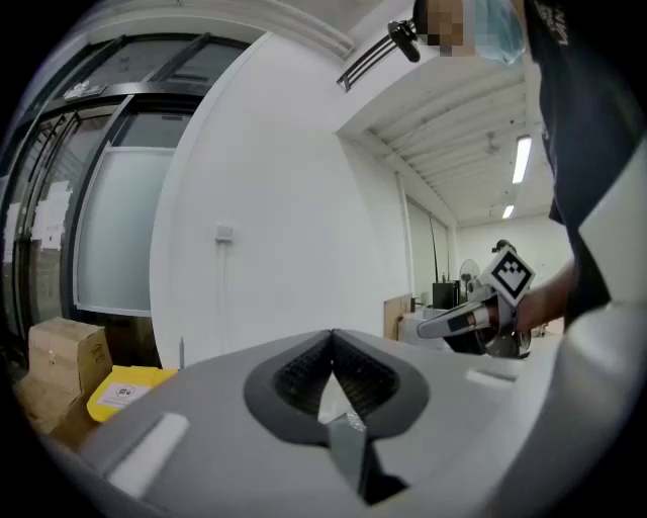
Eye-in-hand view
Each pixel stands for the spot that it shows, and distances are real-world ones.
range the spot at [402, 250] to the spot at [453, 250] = 324 cm.
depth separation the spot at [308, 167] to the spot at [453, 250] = 249 cm.
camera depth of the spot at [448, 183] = 216 cm.
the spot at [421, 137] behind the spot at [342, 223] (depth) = 20 cm.
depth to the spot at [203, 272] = 64 cm.
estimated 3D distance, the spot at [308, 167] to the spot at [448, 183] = 271 cm.
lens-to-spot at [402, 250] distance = 169 cm.
